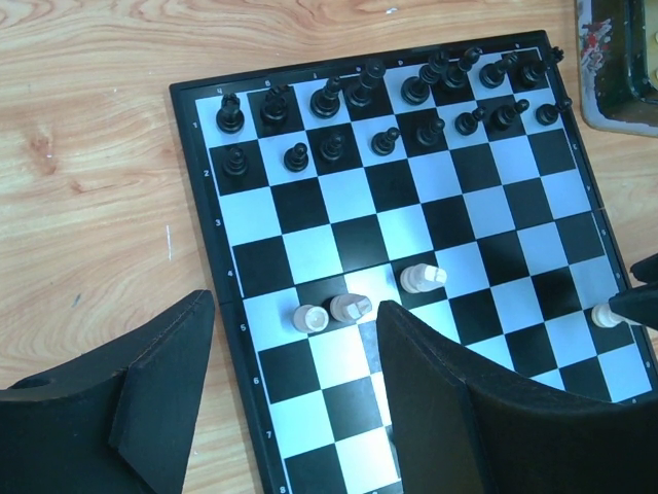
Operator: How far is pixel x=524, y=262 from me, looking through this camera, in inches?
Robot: ~12.1 in
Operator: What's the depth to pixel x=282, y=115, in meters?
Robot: ~0.279 m
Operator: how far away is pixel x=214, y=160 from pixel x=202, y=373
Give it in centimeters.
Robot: ~17.1 cm
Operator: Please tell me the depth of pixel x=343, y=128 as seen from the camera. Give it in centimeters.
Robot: ~29.3 cm
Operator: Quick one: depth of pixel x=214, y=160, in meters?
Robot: ~0.270 m
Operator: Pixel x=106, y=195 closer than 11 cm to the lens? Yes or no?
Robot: no
